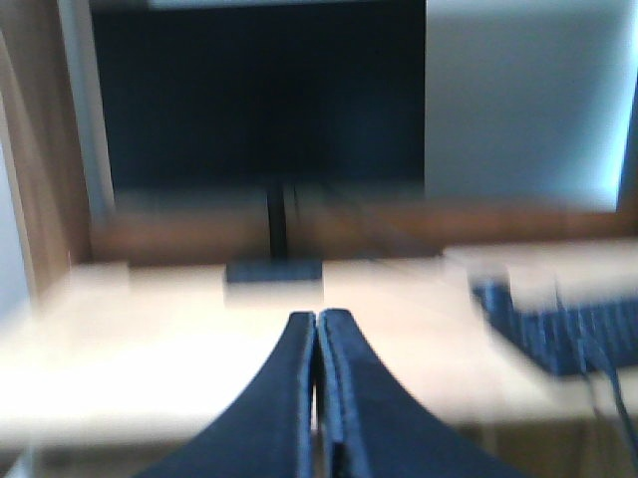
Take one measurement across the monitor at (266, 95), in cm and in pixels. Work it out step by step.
True size ~ 54.4 cm
Edges: (102, 97), (423, 94)
Size in pixels = sqrt((423 - 102)**2 + (97 - 94)**2) = 321 px
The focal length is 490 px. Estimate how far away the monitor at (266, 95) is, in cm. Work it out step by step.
Distance = focal length * true size / size in pixels = 490 * 54.4 / 321 = 83.0 cm
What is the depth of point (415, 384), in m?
0.559
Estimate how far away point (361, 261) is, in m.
0.954
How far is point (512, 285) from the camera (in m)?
0.821
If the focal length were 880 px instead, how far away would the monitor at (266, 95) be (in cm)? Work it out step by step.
Distance = focal length * true size / size in pixels = 880 * 54.4 / 321 = 149.1 cm
